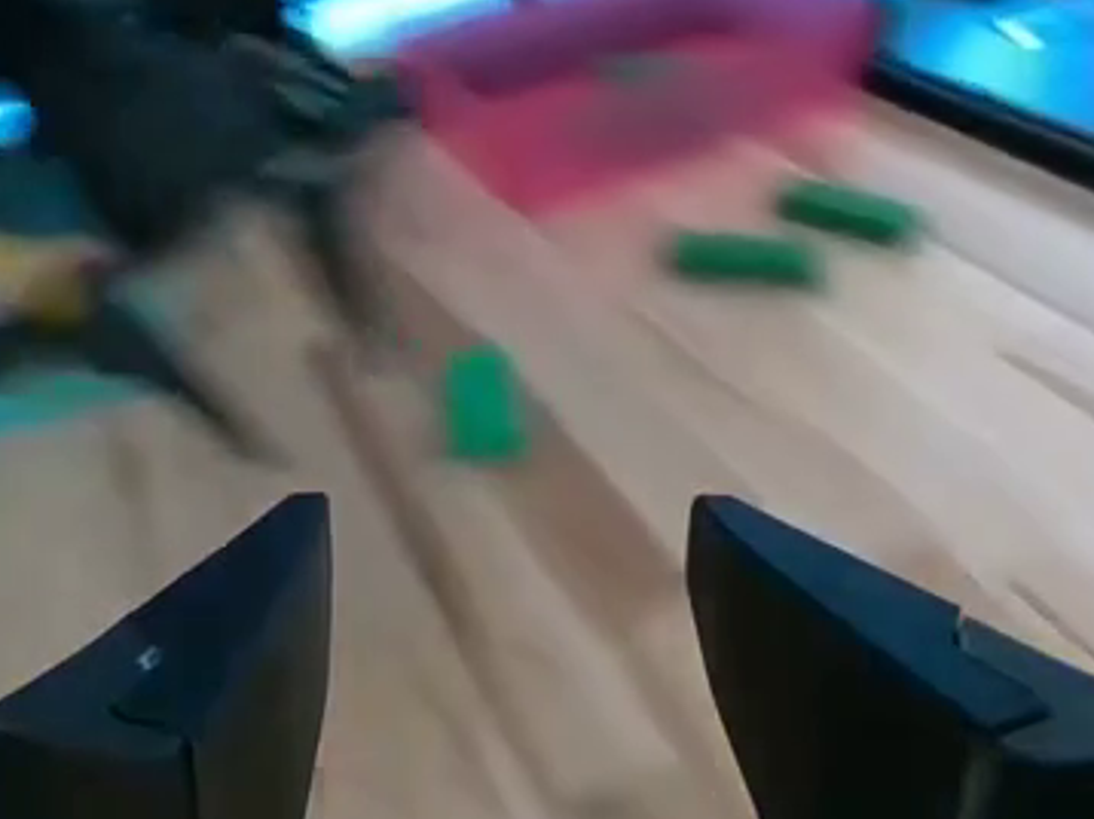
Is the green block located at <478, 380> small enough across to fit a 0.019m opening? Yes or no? No.
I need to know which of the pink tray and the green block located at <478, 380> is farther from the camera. pink tray
